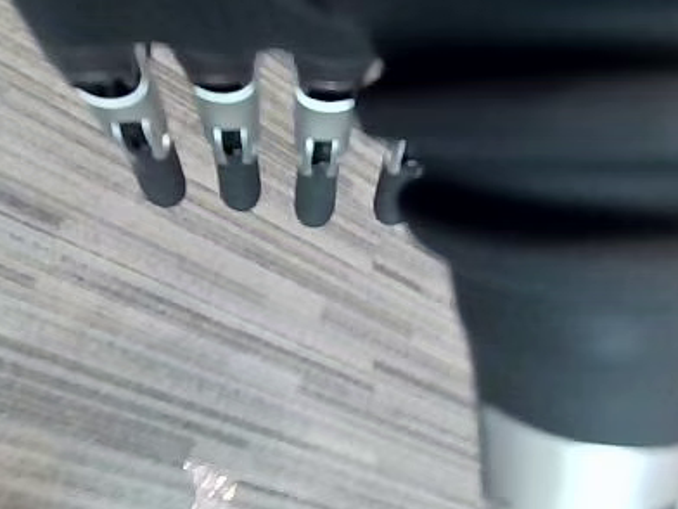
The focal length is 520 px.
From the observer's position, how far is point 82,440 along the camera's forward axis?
1.819ft

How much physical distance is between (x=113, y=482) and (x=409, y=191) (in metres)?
0.628

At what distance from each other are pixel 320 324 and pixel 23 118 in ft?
1.446

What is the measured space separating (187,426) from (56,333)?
18.7cm

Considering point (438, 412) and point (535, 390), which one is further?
point (438, 412)

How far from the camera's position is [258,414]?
26.10 inches

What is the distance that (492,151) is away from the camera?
0.047 m

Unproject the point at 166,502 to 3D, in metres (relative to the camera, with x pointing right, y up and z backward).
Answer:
(-0.207, -0.297, -0.584)

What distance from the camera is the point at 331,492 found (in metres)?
0.691

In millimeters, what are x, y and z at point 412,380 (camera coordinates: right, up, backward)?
(112, -195, -797)

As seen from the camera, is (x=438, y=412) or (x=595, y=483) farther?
(x=438, y=412)

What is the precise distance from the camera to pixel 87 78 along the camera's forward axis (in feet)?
0.344

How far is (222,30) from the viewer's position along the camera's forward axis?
8.1cm

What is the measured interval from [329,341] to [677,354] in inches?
27.44

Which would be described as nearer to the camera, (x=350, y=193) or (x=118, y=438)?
(x=118, y=438)

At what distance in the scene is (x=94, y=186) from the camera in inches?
24.51

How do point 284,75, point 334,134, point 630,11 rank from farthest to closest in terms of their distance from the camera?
point 284,75 > point 334,134 > point 630,11

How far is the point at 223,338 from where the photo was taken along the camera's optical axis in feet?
2.171

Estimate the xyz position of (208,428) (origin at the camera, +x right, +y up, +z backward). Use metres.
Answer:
(-0.166, -0.219, -0.627)

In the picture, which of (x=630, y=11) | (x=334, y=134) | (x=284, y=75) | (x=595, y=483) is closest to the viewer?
(x=630, y=11)

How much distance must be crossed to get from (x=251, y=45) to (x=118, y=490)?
615 mm

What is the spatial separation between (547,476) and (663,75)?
0.191ft

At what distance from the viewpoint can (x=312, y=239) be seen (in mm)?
759
